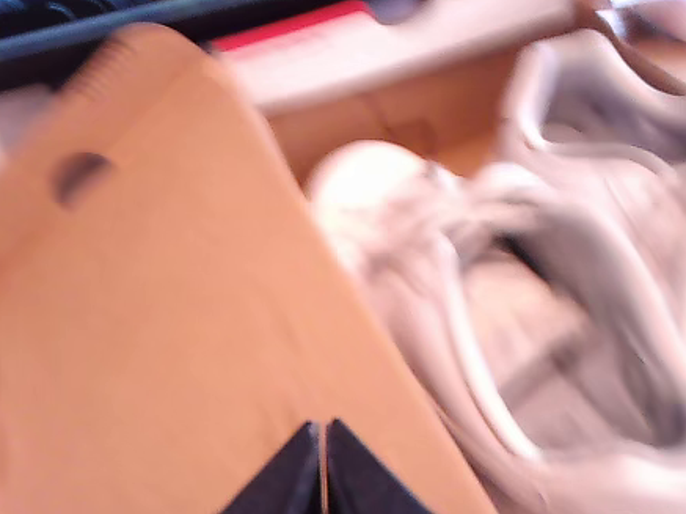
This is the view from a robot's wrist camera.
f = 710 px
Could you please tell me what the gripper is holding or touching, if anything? The dark gripper tips look closed together in front of an orange-brown panel, and no object can be seen held between them.
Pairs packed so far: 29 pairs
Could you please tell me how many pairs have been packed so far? 29 pairs.
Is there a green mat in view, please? No, there isn't.
How far is pixel (253, 258) from me, looking through this camera (centimetres)? Just the number. 26.4
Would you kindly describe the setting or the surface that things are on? It is a blurry close-up with pale items resting on or in something orange-brown, though the wider setting is not clear.
